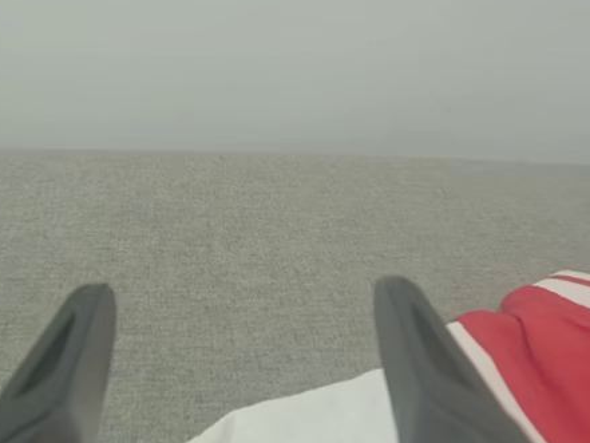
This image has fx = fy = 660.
Depth comparison of the surface at (x=414, y=75) and the surface at (x=187, y=279): the farther is the surface at (x=414, y=75).
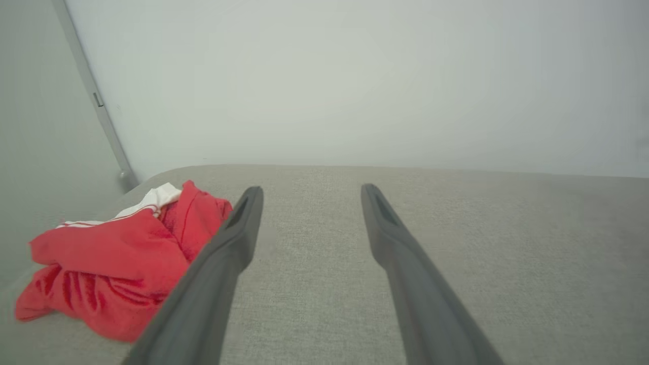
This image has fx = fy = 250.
Depth comparison of the surface at (x=87, y=112) and the garment seen at (x=109, y=266): the farther is the surface at (x=87, y=112).
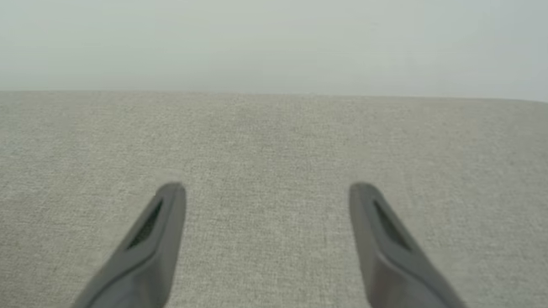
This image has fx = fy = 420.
Depth comparison of the surface at (x=406, y=117) and the surface at (x=48, y=263): the farther is the surface at (x=406, y=117).
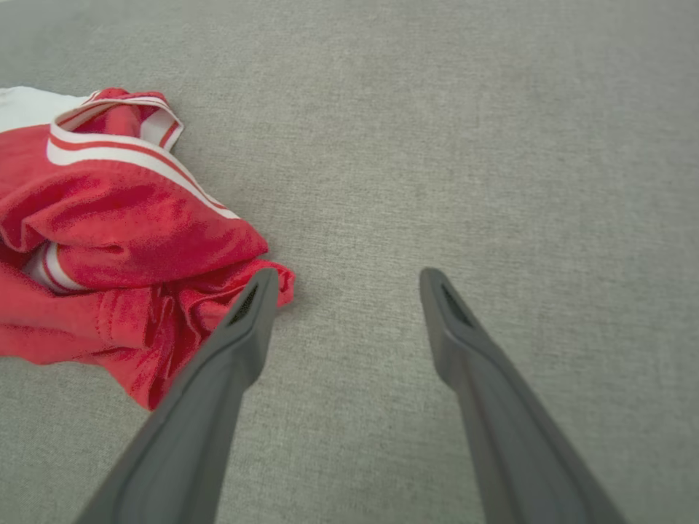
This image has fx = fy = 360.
Depth comparison of the surface at (x=386, y=36) and the garment seen at (x=76, y=225): the farther is the surface at (x=386, y=36).
